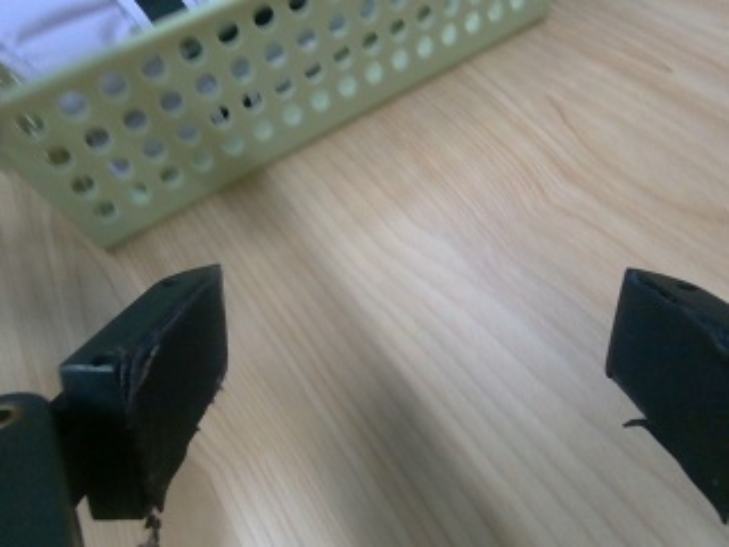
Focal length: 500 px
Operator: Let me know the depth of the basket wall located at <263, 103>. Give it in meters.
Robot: The camera is 0.209 meters from the basket wall located at <263, 103>.
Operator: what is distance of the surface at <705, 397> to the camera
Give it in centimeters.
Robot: Close to 7.1 centimeters.
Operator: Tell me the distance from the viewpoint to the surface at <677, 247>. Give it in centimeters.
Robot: I'd say 18.8 centimeters.
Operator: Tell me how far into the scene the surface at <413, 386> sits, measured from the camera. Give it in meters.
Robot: 0.171 meters from the camera.
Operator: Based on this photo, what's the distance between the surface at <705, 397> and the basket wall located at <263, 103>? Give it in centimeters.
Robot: approx 18.9 centimeters
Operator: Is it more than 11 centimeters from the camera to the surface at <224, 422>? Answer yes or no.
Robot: Yes.
